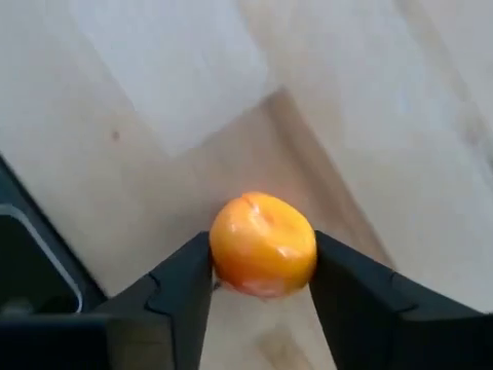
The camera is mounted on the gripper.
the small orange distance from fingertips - 1.0 inches.
